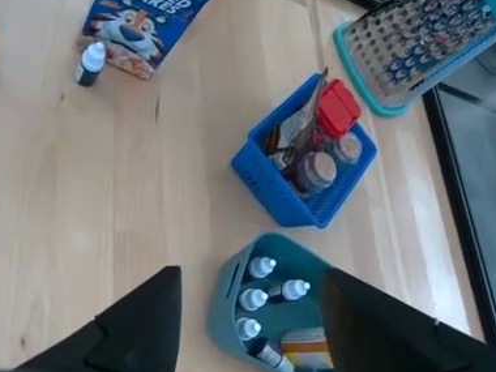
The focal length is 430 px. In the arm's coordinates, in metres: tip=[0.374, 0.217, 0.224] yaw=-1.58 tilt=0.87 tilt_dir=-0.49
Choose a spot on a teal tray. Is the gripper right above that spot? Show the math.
Teal tray: at (294, 315)
Going straight down, the gripper lands at: (68, 349)
Gap right in the picture: about 0.212 m
Gap up in the picture: about 0.042 m
Picture right, in the arm's axes = (cos(yaw), sin(yaw)) = (cos(-1.58), sin(-1.58)) = (-0.009, -1.000)
Picture up, in the arm's axes = (-sin(yaw), cos(yaw)) = (1.000, -0.009)
Move = gap right * picture right + gap up * picture up = 0.212 * (-0.009, -1.000) + 0.042 * (1.000, -0.009) = (0.040, -0.212) m
Target = tip + move = (0.374, 0.217) + (0.040, -0.212) = (0.414, 0.005) m
Distance to move = sqrt(0.040^2 + (-0.212)^2) = 0.216 m
Lined up (within 0.02 m)? 0.216 >= 0.02, so no
